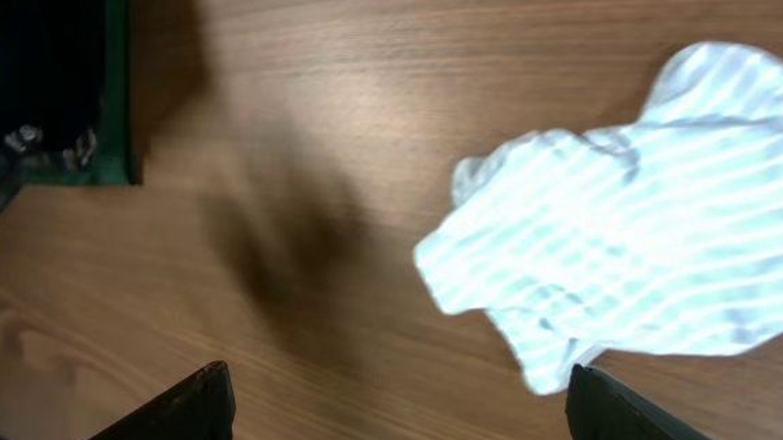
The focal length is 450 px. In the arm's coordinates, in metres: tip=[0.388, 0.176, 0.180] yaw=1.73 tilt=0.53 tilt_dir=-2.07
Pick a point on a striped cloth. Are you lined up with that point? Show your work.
Striped cloth: pixel (649, 237)
Spot straight below the gripper: (533, 259)
Gap right in the image ≈ 0.053 m
Gap up in the image ≈ 0.015 m
Image right, in the arm's axes = (cos(yaw), sin(yaw)) = (cos(1.73), sin(1.73)) = (-0.159, 0.987)
Image up, in the arm's axes = (-sin(yaw), cos(yaw)) = (-0.987, -0.159)
Move = gap right × image right + gap up × image up = 0.053 × (-0.159, 0.987) + 0.015 × (-0.987, -0.159) = (-0.023, 0.050) m
New position = tip + move = (0.388, 0.176) + (-0.023, 0.050) = (0.365, 0.226) m
Length of the move = √((-0.023)² + 0.050²) = 0.055 m
Lined up (within 0.02 m)? 0.055 ≥ 0.02, so no
